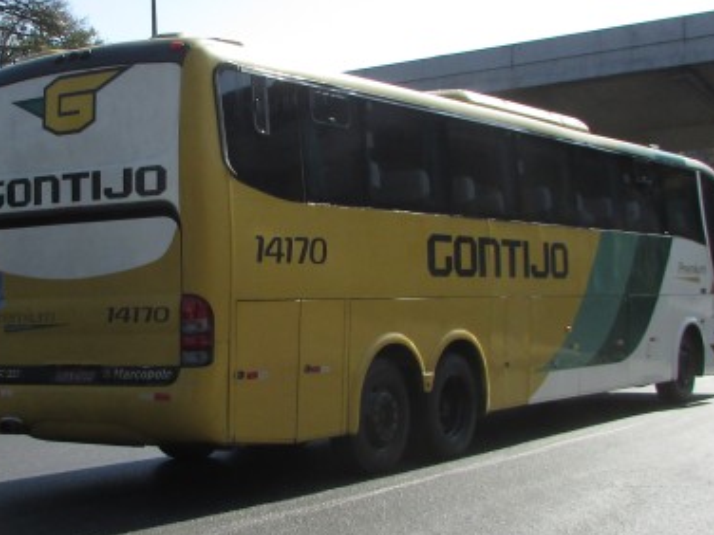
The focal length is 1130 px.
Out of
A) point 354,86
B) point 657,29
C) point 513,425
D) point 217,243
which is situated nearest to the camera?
point 217,243

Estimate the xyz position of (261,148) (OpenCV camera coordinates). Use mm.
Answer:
(-708, -877, 8334)

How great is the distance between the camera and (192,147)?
789cm

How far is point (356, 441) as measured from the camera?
9.34 metres

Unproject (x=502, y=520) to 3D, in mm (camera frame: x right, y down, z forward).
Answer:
(980, 1708, 7764)

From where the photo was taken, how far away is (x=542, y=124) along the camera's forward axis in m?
12.3

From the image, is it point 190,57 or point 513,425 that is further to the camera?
point 513,425

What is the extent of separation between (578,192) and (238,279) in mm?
5954

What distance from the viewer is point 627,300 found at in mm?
13921

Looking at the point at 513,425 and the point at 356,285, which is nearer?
the point at 356,285

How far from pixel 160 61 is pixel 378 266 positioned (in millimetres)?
2619

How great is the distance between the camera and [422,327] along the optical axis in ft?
33.0

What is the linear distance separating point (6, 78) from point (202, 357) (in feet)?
9.60

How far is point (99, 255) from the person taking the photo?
27.0 feet

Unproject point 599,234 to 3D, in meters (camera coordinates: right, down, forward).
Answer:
(2.83, -0.39, 13.29)

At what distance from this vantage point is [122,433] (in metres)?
8.18

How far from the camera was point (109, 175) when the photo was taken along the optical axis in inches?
323

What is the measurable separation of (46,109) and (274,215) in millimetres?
1946

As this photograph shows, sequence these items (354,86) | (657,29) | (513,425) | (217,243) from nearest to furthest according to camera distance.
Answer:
(217,243)
(354,86)
(513,425)
(657,29)

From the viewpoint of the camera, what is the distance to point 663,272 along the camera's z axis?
14812mm

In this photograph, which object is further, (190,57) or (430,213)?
(430,213)

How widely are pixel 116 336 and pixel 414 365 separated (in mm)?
2955

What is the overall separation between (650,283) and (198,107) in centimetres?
823
